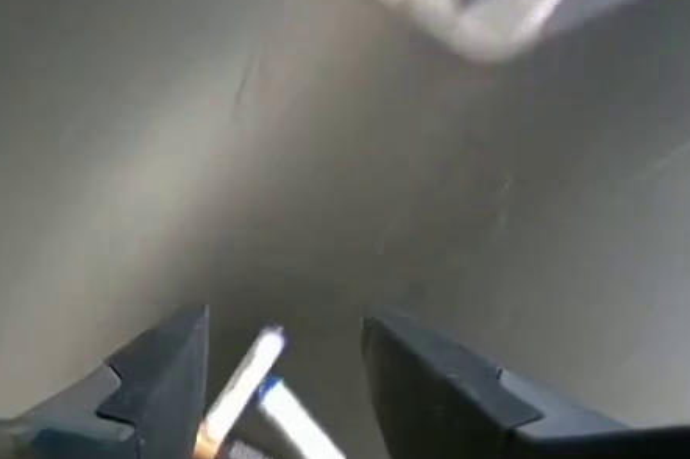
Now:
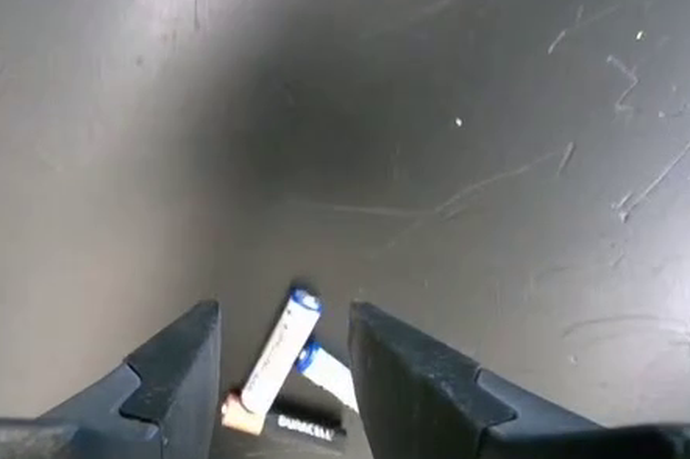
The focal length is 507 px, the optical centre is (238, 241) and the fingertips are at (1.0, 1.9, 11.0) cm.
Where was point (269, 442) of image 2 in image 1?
out of view
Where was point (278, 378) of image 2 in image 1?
[237, 407]
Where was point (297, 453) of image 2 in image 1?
out of view
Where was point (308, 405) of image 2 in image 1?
[258, 439]
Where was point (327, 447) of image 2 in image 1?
out of view
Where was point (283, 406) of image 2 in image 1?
[236, 438]
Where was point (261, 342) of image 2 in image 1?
[229, 370]
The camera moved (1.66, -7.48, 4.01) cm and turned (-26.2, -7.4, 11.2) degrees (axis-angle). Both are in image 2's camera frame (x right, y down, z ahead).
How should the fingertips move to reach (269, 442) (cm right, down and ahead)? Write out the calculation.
In image 1: out of view, so can't triangulate
Estimated depth ≈ 17.1 cm
Right of the camera = (x − centre x) × depth ÷ focal length = (269 − 238) × 17.1 ÷ 507 = 1.0 cm
Down from the camera = (y − centre y) × depth ÷ focal length = (442 − 241) × 17.1 ÷ 507 = 6.8 cm
Offset = (right, down, depth) − fingertips = (1.0, 6.8, 17.1) − (1.0, 1.9, 11.0) = (0.0, 4.9, 6.1) cm
Between the fingers? no
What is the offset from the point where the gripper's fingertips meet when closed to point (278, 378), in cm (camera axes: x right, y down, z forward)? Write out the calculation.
In image 1: (237, 407)
Lens distortion: small
Corrected for the turn = (237, 407) rotated by (26.2, 7.4, -11.2) degrees = (311, 161)
Shift in y = 161 − 378 = -217 px
Pixels from centre = 161 − 241 = -80 px
Depth = (focal length × move down − pixels from centre × move ahead) ÷ shift = (507 × (-7.48) − (-80) × 4.01) ÷ (-217) = (-3792.36 − (-320.8)) ÷ (-217) = -3471.56 ÷ (-217) = 16.0 cm
Right of the camera = (x − centre x) × depth ÷ focal length = (278 − 238) × 16.0 ÷ 507 = 1.3 cm
Down from the camera = (y − centre y) × depth ÷ focal length = (378 − 241) × 16.0 ÷ 507 = 4.3 cm
Offset = (right, down, depth) − fingertips = (1.3, 4.3, 16.0) − (1.0, 1.9, 11.0) = (0.3, 2.4, 5.0) cm
Between the fingers? no
